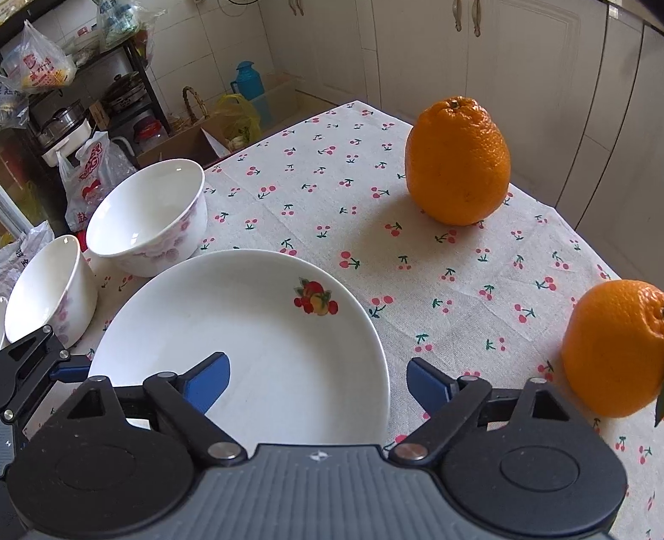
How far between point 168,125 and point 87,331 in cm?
126.0

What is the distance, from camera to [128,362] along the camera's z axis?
0.17m

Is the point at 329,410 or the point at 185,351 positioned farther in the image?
the point at 185,351

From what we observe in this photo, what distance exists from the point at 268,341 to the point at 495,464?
164mm

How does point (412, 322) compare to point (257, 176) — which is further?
point (257, 176)

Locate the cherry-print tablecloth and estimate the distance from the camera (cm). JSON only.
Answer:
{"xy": [329, 198], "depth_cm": 26.4}

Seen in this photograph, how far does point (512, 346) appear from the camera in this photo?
6.73 inches

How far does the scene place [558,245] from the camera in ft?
0.68

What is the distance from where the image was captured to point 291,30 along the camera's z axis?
120.5cm

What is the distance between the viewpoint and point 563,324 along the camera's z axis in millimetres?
172

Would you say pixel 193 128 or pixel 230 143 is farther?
pixel 230 143

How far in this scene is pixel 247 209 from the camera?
0.27 metres

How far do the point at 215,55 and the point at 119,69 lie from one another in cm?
51.3

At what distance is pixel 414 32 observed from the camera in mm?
756

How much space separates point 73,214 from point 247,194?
3.858 feet

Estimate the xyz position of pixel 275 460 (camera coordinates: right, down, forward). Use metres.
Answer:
(-0.010, 0.035, 0.050)

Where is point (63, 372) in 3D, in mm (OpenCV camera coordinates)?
(-175, 64, 142)

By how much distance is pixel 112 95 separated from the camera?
991mm
